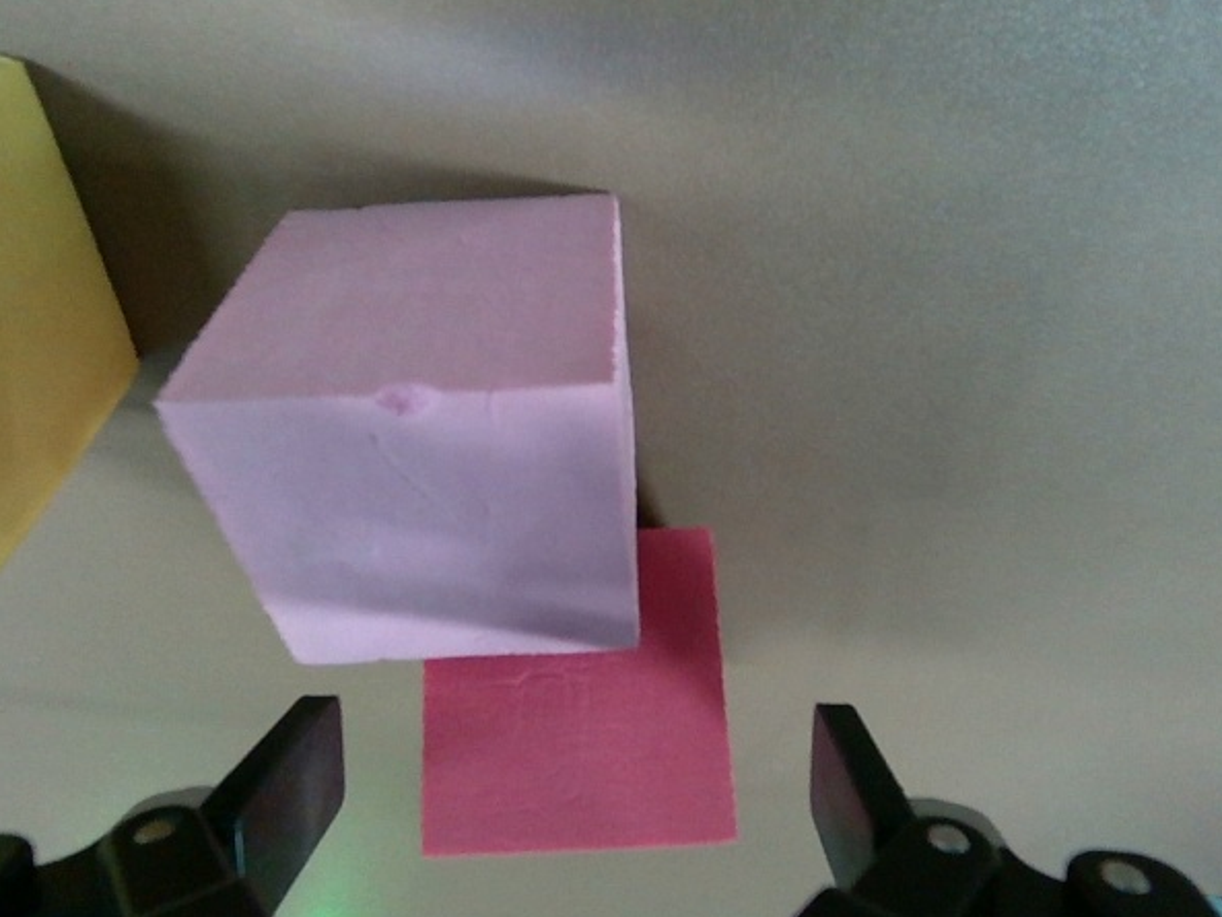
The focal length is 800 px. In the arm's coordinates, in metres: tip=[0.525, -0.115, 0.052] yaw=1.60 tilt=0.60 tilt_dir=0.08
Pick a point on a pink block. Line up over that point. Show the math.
Pink block: at (417, 454)
Where the gripper would land: (578, 743)
Offset right in the picture ≈ -0.018 m
Offset up in the picture ≈ 0.081 m
Picture right, in the arm's axes = (cos(yaw), sin(yaw)) = (cos(1.60), sin(1.60)) = (-0.029, 1.000)
Picture up, in the arm's axes = (-sin(yaw), cos(yaw)) = (-1.000, -0.029)
Move = offset right × picture right + offset up × picture up = -0.018 × (-0.029, 1.000) + 0.081 × (-1.000, -0.029) = (-0.080, -0.020) m
Target = tip + move = (0.525, -0.115) + (-0.080, -0.020) = (0.445, -0.135) m
Distance to move = √((-0.080)² + (-0.020)²) = 0.082 m
Lined up before the move (within 0.02 m)? 0.082 ≥ 0.02, so no
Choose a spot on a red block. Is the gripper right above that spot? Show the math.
Red block: at (578, 689)
Where the gripper would land: (578, 743)
Offset right in the picture ≈ 0.000 m
Offset up in the picture ≈ 0.014 m
Picture right, in the arm's axes = (cos(yaw), sin(yaw)) = (cos(1.60), sin(1.60)) = (-0.029, 1.000)
Picture up, in the arm's axes = (-sin(yaw), cos(yaw)) = (-1.000, -0.029)
Move = offset right × picture right + offset up × picture up = 0.000 × (-0.029, 1.000) + 0.014 × (-1.000, -0.029) = (-0.014, 0.000) m
Target = tip + move = (0.525, -0.115) + (-0.014, 0.000) = (0.511, -0.115) m
Distance to move = √((-0.014)² + 0.000²) = 0.014 m
Lined up (within 0.02 m)? 0.014 < 0.02, so yes
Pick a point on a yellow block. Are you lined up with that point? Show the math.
Yellow block: at (27, 390)
Where the gripper would land: (578, 743)
Offset right in the picture ≈ -0.090 m
Offset up in the picture ≈ 0.075 m
Picture right, in the arm's axes = (cos(yaw), sin(yaw)) = (cos(1.60), sin(1.60)) = (-0.029, 1.000)
Picture up, in the arm's axes = (-sin(yaw), cos(yaw)) = (-1.000, -0.029)
Move = offset right × picture right + offset up × picture up = -0.090 × (-0.029, 1.000) + 0.075 × (-1.000, -0.029) = (-0.072, -0.092) m
Target = tip + move = (0.525, -0.115) + (-0.072, -0.092) = (0.453, -0.207) m
Distance to move = √((-0.072)² + (-0.092)²) = 0.117 m
Lined up (within 0.02 m)? 0.117 ≥ 0.02, so no
